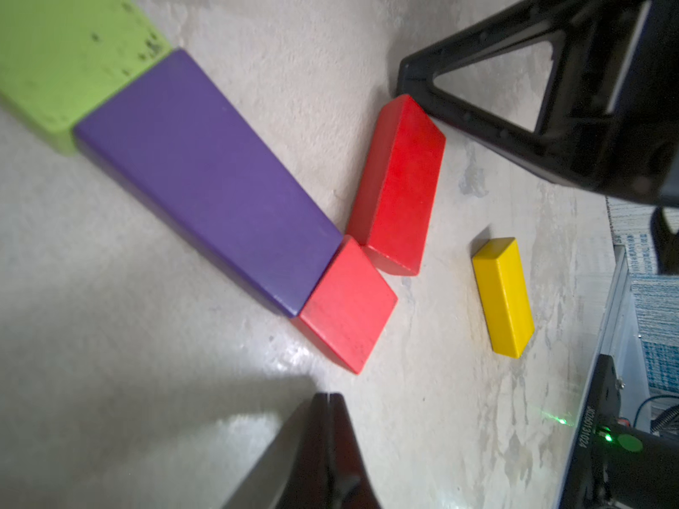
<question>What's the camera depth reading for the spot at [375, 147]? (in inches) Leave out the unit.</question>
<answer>4.5</answer>
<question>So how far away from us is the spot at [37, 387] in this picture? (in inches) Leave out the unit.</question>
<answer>2.2</answer>
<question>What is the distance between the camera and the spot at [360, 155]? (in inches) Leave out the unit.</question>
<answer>4.4</answer>
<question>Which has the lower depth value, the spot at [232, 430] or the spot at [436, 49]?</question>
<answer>spot at [232, 430]</answer>
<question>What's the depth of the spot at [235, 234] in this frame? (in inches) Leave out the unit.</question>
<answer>2.6</answer>
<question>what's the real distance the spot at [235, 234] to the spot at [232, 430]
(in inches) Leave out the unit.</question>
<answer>2.0</answer>
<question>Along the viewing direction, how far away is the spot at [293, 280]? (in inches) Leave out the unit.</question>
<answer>3.0</answer>
